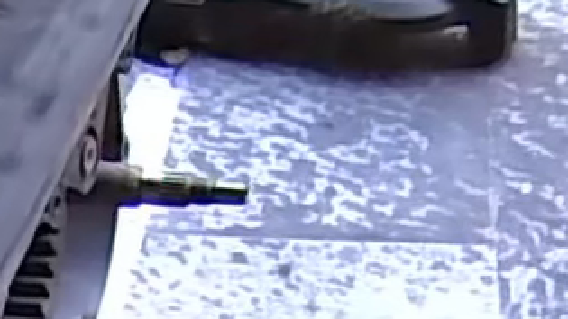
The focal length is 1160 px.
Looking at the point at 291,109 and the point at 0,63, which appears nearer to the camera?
the point at 0,63

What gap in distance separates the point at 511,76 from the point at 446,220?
0.223 m

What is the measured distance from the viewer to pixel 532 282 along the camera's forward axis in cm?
90.3

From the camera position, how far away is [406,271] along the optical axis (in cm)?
92.4

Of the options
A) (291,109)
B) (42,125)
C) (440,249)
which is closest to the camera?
(42,125)

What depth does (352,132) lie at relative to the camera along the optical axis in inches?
41.89

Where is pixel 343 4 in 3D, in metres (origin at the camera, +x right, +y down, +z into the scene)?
(0.057, -0.148, 1.122)

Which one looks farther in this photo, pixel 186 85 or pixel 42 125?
pixel 186 85

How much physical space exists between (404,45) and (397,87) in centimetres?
4.1

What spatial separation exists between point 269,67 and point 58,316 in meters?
0.633

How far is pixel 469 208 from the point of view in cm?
97.3

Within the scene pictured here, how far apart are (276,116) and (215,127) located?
0.192 ft

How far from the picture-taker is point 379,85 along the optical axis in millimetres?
1119

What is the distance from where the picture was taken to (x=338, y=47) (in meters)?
1.138

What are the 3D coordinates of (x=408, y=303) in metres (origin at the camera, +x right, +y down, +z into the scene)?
(0.096, 0.111, 0.898)

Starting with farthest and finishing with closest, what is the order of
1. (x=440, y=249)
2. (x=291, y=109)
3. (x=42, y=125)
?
(x=291, y=109) → (x=440, y=249) → (x=42, y=125)

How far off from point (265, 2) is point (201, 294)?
0.356m

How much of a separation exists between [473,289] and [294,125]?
261 mm

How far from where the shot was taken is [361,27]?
1124 millimetres

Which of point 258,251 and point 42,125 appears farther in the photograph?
point 258,251

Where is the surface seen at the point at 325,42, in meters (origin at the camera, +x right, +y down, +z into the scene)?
(0.040, -0.114, 1.138)

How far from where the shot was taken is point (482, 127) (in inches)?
42.22

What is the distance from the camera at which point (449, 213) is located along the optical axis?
3.182 feet
